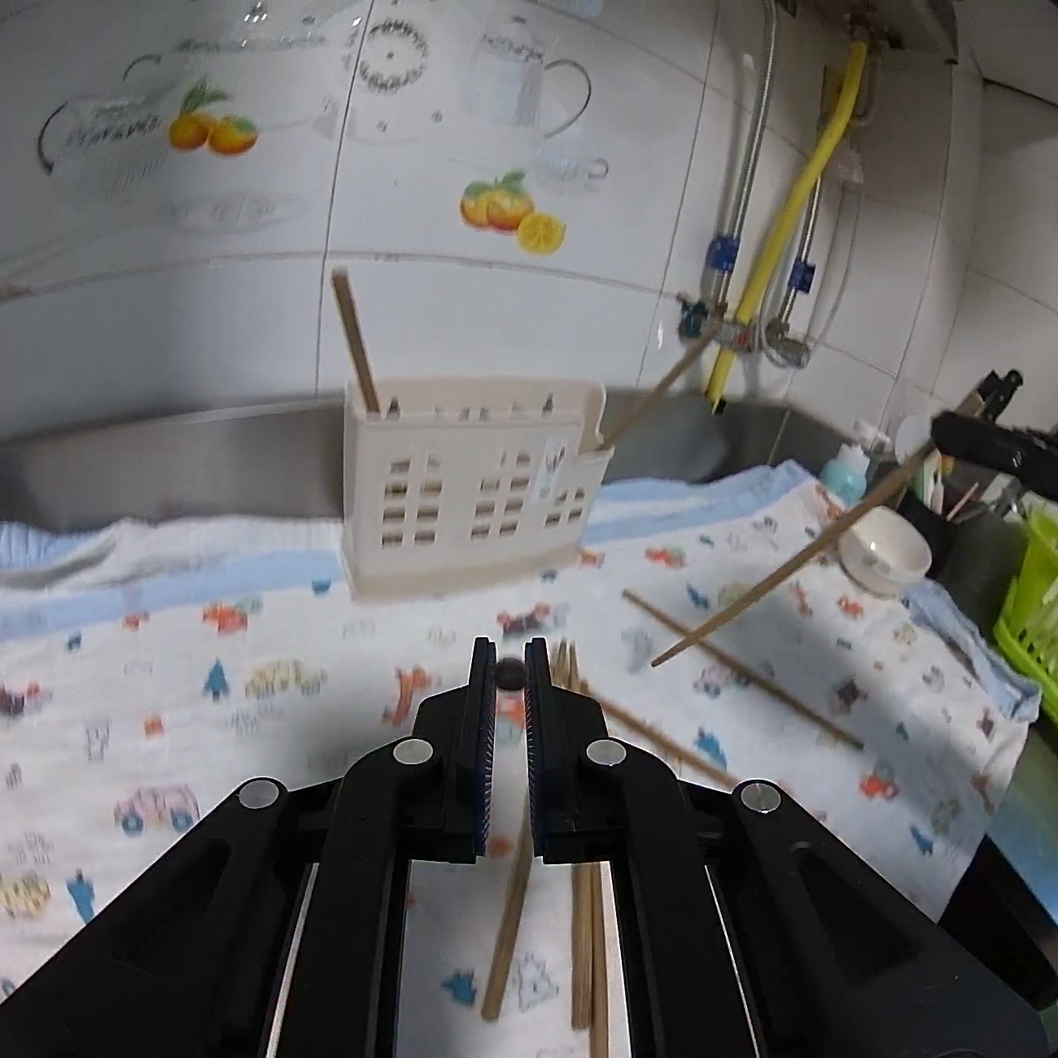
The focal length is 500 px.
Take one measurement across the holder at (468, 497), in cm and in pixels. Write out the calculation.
True size ≈ 15.3 cm
Edges: (476, 378), (478, 587)
Size in the image = √((478 - 476)² + (587 - 378)²) = 209 px
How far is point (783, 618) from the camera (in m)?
0.407
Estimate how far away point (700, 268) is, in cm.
46.3
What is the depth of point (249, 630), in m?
0.294
